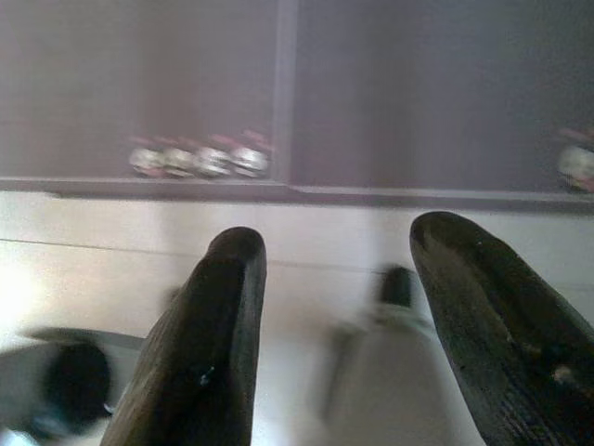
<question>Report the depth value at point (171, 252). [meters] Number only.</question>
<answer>0.68</answer>
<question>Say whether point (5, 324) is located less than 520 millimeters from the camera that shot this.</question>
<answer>No</answer>
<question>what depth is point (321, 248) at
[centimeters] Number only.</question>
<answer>63</answer>
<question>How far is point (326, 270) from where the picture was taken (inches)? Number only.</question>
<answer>25</answer>
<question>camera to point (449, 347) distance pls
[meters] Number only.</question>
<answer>0.08</answer>
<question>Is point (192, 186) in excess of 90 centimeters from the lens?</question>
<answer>No</answer>
